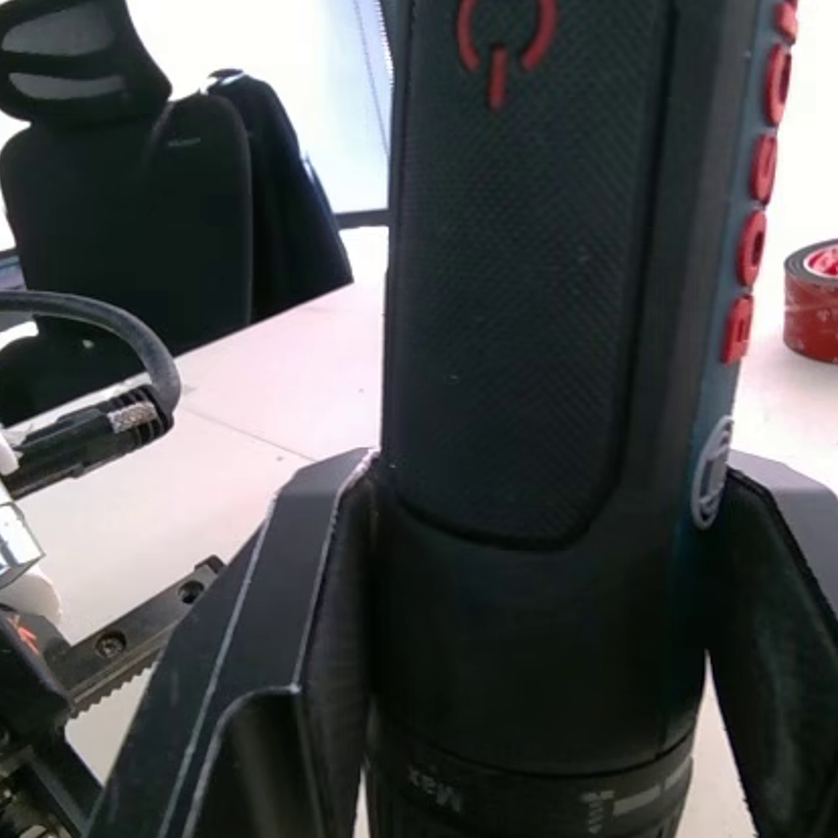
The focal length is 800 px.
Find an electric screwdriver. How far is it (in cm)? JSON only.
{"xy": [588, 118], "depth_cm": 6.1}
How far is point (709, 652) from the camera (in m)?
0.083
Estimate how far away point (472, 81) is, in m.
0.064
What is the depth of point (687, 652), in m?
0.080
